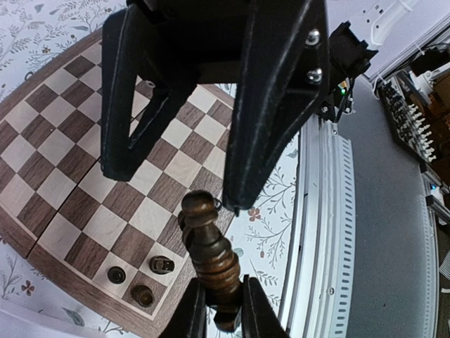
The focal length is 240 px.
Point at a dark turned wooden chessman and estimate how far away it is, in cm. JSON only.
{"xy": [214, 260], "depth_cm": 7.6}
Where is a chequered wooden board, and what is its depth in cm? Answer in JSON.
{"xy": [97, 223], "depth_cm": 18.5}
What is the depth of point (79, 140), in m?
0.21
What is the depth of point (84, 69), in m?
0.24
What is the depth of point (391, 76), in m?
0.57
